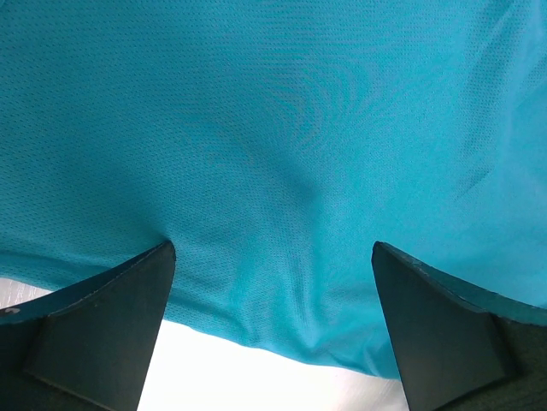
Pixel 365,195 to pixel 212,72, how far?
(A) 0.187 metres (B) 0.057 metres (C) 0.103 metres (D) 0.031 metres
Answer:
C
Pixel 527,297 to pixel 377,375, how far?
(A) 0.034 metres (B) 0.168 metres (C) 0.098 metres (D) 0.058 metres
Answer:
B
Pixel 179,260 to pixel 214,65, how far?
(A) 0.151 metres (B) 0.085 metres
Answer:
B
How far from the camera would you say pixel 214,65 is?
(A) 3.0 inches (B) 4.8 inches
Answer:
B
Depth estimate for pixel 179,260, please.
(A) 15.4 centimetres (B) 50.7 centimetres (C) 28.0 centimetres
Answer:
A
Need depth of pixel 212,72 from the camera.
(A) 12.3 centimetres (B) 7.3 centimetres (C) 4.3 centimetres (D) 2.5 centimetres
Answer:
A
